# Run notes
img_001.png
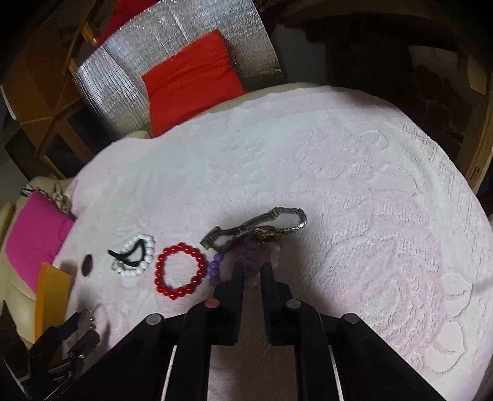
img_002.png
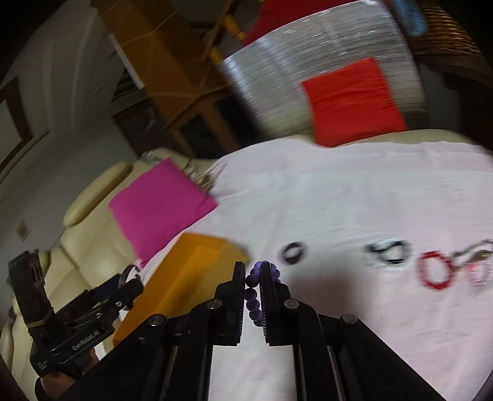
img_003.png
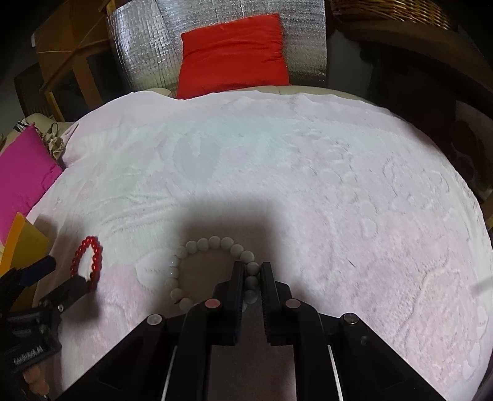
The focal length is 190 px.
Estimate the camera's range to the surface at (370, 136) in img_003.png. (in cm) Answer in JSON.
{"result_cm": 21.4}
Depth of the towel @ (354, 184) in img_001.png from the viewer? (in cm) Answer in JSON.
{"result_cm": 16.0}
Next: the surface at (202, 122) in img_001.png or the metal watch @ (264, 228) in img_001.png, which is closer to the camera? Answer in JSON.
{"result": "metal watch @ (264, 228) in img_001.png"}
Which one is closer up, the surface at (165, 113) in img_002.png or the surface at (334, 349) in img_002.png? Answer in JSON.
{"result": "surface at (334, 349) in img_002.png"}
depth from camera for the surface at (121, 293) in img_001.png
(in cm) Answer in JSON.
{"result_cm": 18.2}
